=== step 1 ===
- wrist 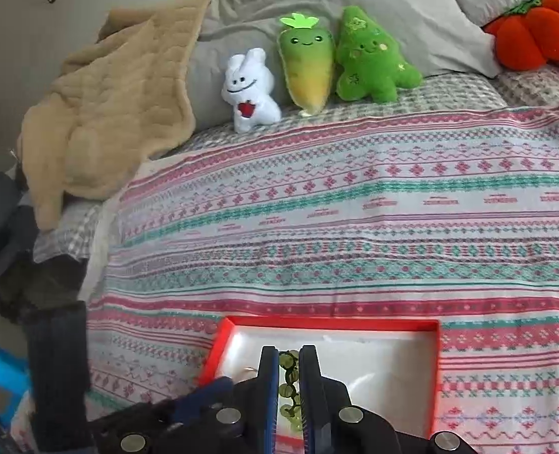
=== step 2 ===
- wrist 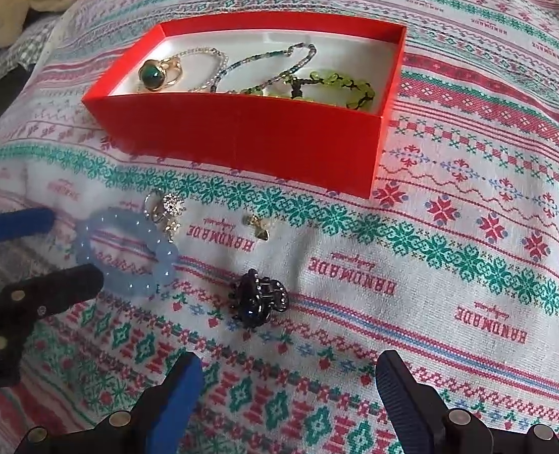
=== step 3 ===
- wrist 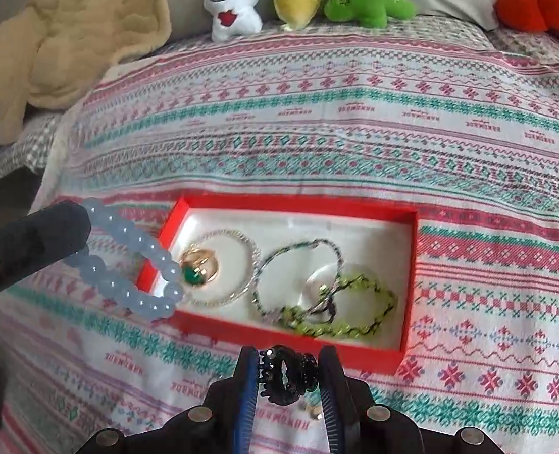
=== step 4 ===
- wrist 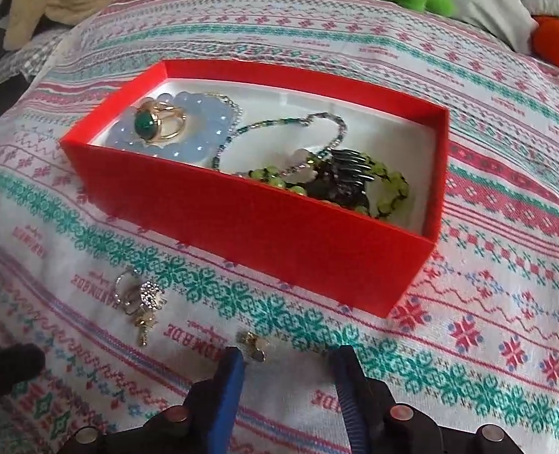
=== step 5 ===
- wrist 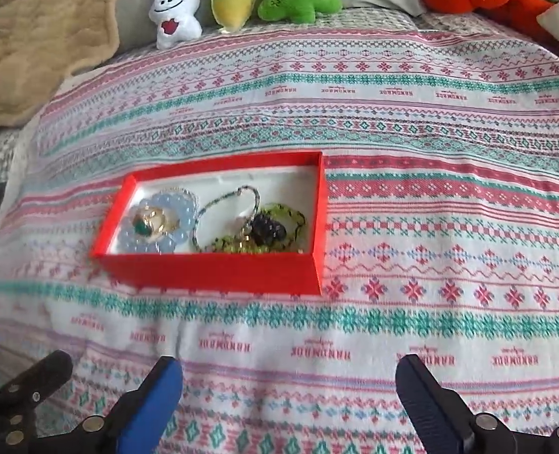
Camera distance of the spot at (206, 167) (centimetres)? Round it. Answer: Approx. 26cm
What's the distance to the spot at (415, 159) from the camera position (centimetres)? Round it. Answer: Approx. 27cm
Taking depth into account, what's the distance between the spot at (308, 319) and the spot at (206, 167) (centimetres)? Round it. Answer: Approx. 15cm
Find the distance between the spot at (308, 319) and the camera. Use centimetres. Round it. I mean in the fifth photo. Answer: Approx. 21cm
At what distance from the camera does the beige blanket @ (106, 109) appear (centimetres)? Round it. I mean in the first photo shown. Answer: Approx. 84cm
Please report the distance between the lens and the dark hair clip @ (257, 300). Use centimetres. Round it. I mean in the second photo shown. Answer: Approx. 13cm
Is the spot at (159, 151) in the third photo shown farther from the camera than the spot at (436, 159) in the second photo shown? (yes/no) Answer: Yes
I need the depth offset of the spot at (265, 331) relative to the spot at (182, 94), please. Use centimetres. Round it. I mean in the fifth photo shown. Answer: Approx. -22cm
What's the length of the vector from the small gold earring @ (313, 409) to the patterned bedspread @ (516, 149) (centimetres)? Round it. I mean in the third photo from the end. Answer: Approx. 32cm
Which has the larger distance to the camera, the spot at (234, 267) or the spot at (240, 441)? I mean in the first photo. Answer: The spot at (234, 267)
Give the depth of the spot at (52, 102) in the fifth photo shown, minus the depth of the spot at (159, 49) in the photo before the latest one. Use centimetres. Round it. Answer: 26cm
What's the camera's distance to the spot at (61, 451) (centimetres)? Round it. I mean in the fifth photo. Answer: Approx. 5cm
